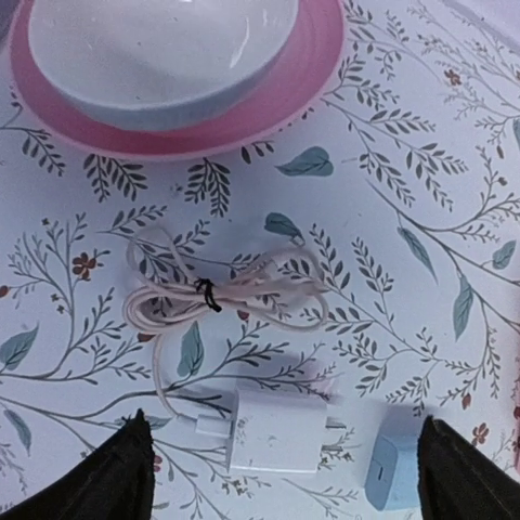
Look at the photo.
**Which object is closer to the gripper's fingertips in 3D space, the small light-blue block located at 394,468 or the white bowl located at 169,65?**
The small light-blue block.

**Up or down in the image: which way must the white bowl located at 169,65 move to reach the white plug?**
Down.

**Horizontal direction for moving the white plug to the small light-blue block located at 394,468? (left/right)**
Right.

